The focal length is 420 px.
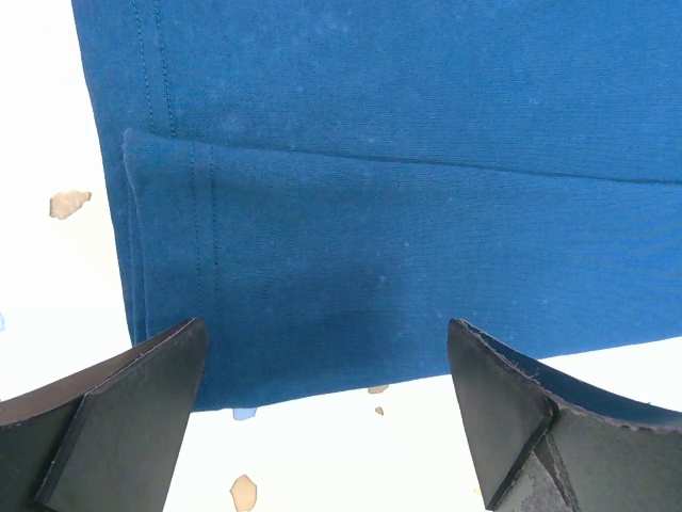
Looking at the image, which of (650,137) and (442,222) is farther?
(650,137)

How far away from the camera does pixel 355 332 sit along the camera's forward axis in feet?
0.603

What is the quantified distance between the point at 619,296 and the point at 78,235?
0.254m

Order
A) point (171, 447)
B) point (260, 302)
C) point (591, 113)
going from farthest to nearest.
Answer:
point (591, 113), point (260, 302), point (171, 447)

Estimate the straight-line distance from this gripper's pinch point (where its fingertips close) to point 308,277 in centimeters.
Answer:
3.0

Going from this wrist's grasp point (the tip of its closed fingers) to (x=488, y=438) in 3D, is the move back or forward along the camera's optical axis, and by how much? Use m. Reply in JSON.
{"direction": "back", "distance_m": 0.041}

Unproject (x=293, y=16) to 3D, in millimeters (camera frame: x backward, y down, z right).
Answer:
(-149, -88, -20)

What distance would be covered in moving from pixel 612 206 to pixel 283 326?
171 millimetres

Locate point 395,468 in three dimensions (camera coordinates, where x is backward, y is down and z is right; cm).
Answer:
(-20.8, 10.5, 2.4)

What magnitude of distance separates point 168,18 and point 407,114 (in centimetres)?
9.3

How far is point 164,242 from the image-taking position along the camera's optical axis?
0.151m

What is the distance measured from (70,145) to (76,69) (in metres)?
0.025

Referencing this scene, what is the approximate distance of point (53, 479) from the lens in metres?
0.070

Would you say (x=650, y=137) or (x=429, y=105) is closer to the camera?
(x=429, y=105)

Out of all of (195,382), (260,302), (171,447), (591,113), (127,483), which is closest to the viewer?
(127,483)

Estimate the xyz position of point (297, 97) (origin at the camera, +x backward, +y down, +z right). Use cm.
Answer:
(-15.6, -6.1, -1.9)

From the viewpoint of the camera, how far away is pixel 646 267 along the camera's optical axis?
0.726 ft

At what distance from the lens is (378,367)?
19.1cm

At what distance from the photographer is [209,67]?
146 millimetres

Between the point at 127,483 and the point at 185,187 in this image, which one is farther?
the point at 185,187

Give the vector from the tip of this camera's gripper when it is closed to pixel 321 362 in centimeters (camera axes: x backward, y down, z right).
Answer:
(-3.3, 2.0, -0.3)

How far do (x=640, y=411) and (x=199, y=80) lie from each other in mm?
156

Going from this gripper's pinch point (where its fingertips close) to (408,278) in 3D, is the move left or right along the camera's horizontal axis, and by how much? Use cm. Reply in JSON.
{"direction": "right", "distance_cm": 3.5}

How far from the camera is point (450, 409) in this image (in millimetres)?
209

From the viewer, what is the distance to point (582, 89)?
0.188m

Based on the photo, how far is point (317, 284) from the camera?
0.173m

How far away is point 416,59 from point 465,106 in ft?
0.094
